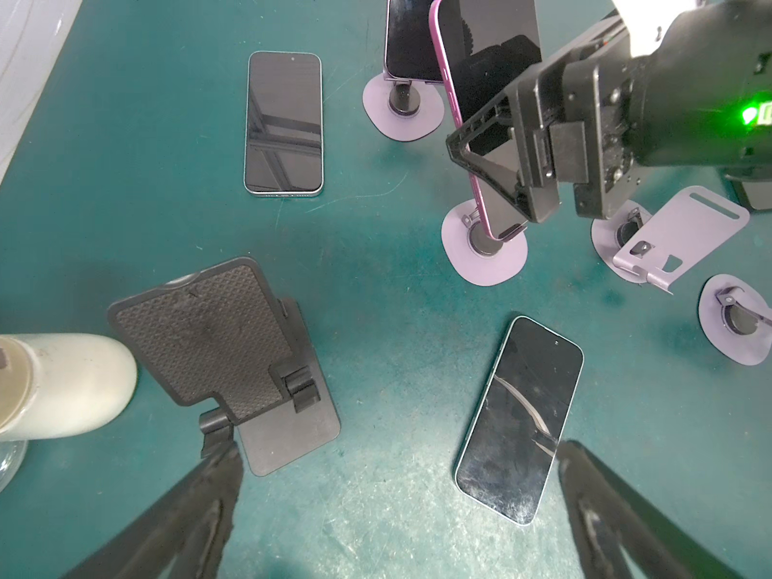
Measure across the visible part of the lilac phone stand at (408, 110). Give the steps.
Real span: about 8.6 cm
Edges: (362, 99), (441, 119)
Span in the image = sqrt((441 - 362)^2 + (119 - 99)^2) = 81 px
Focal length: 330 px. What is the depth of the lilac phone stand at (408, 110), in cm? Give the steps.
Distance = focal length * real span / span in the image = 330 * 8.6 / 81 = 35.0 cm
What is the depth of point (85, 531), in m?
0.225
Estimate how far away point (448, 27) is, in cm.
17.8
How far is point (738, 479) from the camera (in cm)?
29.1
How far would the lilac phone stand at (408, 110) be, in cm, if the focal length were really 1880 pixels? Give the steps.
Distance = focal length * real span / span in the image = 1880 * 8.6 / 81 = 199.6 cm
